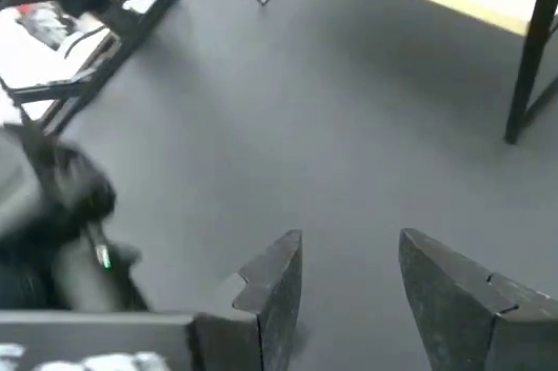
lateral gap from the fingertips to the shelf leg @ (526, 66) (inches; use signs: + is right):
+4.3
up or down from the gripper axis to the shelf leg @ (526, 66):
up
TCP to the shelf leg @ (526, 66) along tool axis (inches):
4.3
